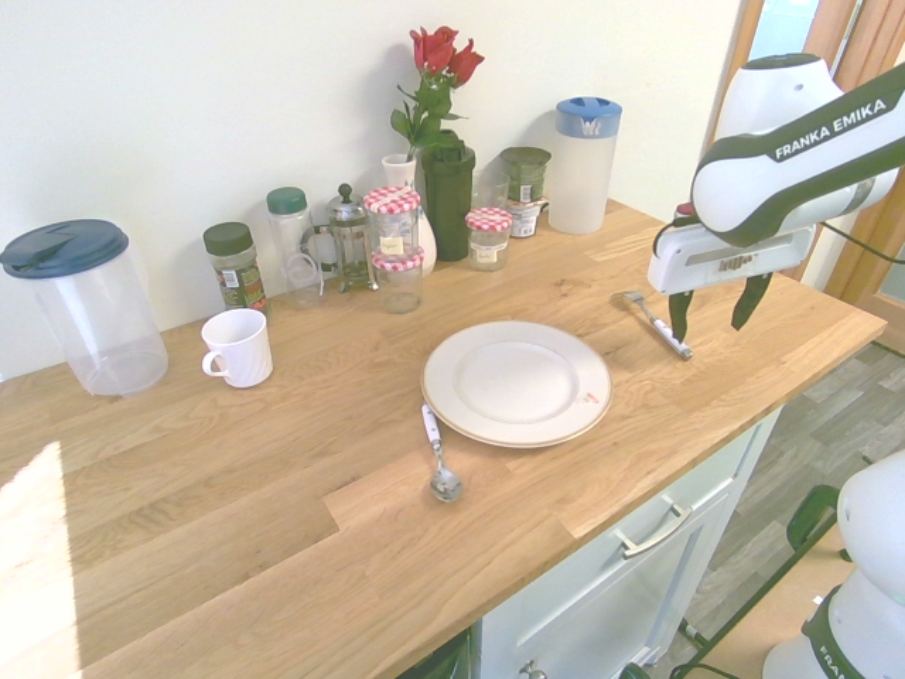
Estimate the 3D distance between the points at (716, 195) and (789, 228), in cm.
7.1
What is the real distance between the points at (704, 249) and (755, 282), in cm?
10.9
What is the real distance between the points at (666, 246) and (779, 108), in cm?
17.1
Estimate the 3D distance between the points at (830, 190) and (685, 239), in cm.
21.3
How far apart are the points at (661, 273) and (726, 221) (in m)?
0.16
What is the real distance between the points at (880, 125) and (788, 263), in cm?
33.9
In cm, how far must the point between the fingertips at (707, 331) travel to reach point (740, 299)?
5.8
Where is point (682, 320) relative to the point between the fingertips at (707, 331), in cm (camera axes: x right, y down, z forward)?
-5.1, -1.4, -3.9
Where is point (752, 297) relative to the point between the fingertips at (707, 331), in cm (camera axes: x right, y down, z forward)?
4.0, -4.3, -4.0
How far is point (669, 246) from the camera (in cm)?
63.3
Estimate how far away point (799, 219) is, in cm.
48.1
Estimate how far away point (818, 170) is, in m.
0.41
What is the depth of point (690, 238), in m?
0.63
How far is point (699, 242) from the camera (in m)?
0.63
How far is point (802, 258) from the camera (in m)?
0.68
